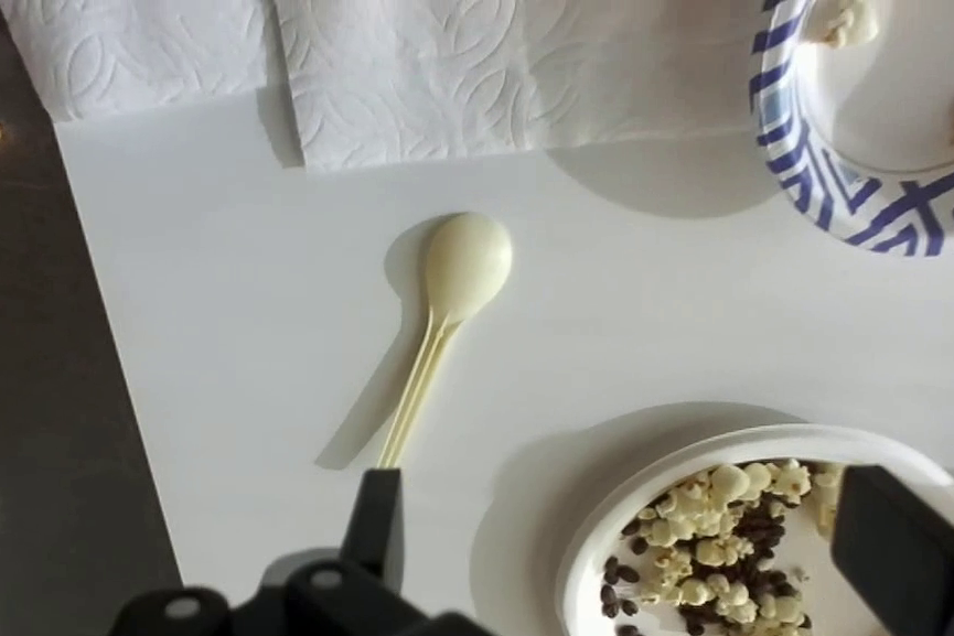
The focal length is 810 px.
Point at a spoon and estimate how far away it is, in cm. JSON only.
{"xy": [472, 251], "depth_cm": 35.5}
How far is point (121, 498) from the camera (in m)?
1.396
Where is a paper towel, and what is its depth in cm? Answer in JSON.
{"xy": [125, 56], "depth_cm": 31.8}
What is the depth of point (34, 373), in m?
1.274
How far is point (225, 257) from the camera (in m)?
0.363
